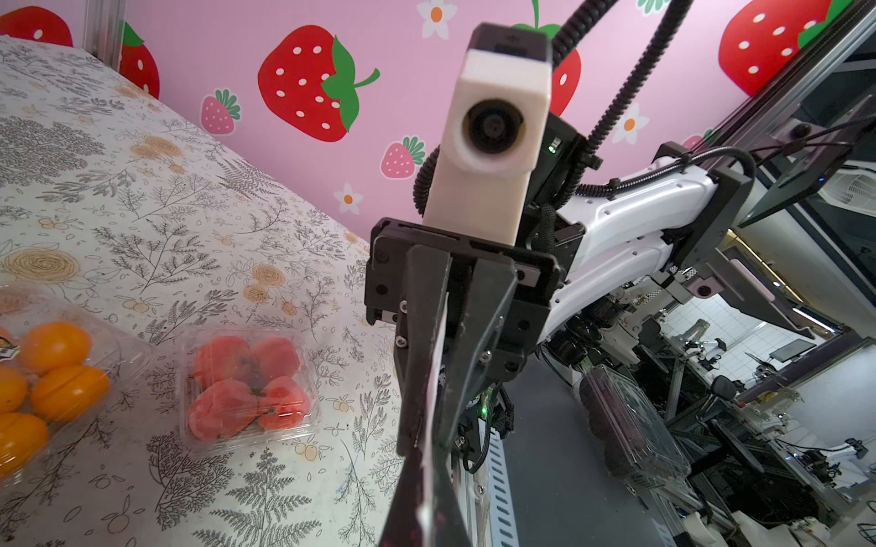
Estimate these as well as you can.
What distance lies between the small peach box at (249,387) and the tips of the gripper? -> Distance is 199 millimetres.
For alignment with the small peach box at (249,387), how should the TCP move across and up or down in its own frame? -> The gripper should go 138 millimetres left and 86 millimetres down.
